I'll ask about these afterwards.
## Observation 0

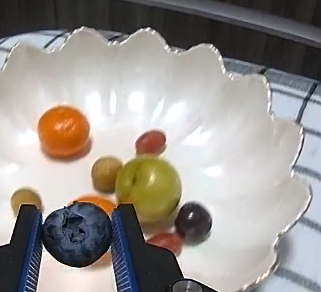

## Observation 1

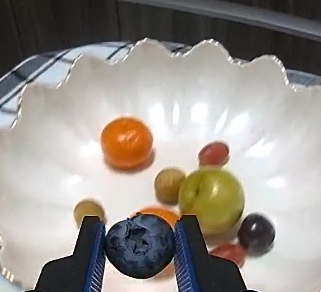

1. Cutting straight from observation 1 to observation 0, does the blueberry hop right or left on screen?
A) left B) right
A
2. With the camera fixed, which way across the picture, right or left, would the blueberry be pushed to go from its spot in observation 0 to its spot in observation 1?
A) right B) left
A
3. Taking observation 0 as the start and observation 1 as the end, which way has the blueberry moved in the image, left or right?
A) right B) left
A
